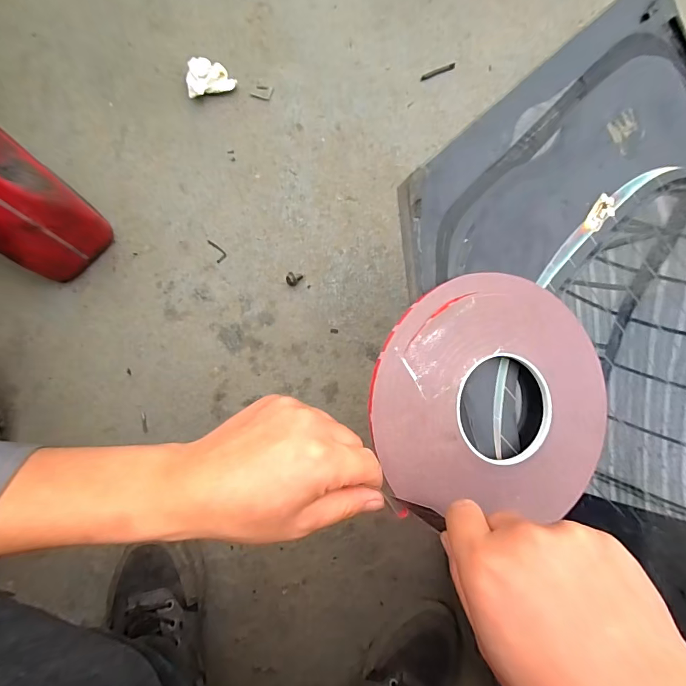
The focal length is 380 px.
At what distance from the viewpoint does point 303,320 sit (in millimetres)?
532

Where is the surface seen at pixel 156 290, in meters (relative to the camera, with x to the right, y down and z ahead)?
(-0.259, -0.072, 0.520)

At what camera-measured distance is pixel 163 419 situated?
0.503 metres

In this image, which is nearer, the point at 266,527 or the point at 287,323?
the point at 266,527

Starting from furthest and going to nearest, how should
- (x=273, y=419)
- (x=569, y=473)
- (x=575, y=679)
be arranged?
(x=569, y=473) > (x=273, y=419) > (x=575, y=679)

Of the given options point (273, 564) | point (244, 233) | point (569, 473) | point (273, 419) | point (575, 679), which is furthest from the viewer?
point (244, 233)

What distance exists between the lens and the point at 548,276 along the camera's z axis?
0.302 meters

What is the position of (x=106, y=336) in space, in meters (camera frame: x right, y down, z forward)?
(-0.322, -0.008, 0.510)

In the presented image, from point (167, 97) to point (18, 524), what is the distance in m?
0.595

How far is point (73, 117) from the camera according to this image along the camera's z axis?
541 mm

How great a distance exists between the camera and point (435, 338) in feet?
0.864

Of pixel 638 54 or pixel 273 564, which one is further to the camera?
pixel 273 564

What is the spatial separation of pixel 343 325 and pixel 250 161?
0.281 meters

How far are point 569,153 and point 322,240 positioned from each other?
327 mm

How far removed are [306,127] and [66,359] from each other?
477mm

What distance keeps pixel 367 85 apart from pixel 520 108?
387mm

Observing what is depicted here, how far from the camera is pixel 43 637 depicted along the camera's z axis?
185 millimetres

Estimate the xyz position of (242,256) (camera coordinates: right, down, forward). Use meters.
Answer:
(-0.144, -0.123, 0.536)

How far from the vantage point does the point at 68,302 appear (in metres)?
0.509

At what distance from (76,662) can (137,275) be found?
44.5cm

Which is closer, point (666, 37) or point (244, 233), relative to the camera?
point (666, 37)

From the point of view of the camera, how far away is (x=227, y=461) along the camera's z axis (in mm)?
206

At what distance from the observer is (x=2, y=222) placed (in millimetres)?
370
